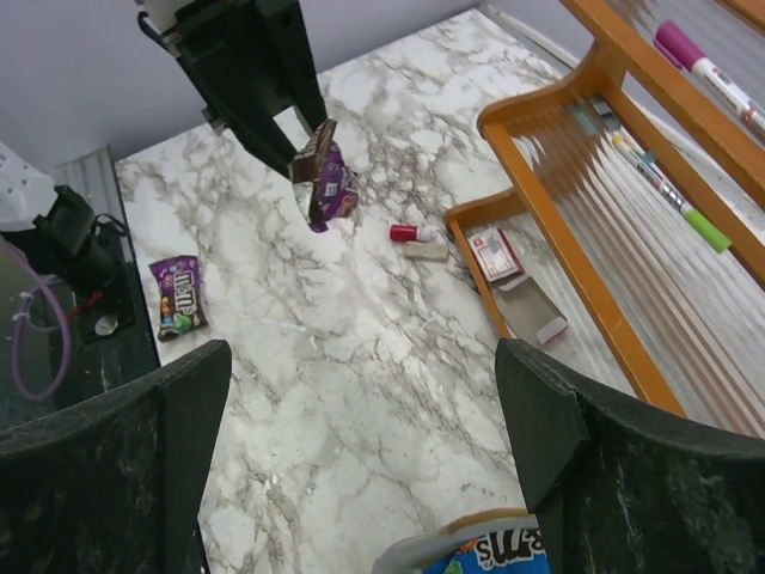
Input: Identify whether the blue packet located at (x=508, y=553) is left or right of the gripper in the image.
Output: Right
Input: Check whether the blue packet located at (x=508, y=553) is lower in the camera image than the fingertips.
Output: Yes
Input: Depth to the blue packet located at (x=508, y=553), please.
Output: 28.9 centimetres
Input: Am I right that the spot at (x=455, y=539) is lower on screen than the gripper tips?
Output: Yes
